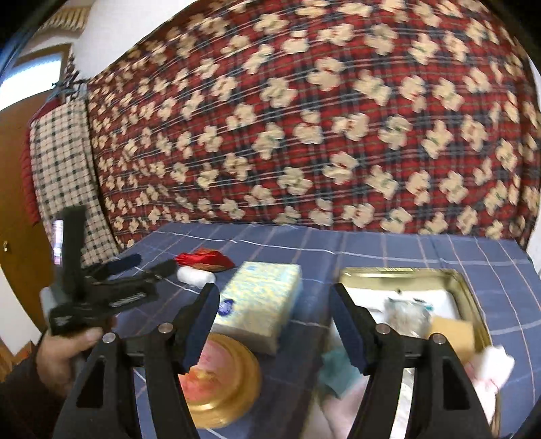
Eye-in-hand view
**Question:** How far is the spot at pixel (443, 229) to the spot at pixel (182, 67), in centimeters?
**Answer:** Around 82.0 cm.

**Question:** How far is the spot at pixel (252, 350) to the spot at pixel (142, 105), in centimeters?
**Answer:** Around 75.1 cm.

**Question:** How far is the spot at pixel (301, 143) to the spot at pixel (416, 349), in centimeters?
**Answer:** Around 42.5 cm.

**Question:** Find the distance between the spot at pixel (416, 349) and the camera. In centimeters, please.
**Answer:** Estimated at 6.0 cm.

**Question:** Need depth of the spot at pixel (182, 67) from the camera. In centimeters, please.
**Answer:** 41.0 cm, roughly.

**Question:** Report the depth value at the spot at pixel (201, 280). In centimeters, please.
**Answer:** Approximately 35.1 cm.

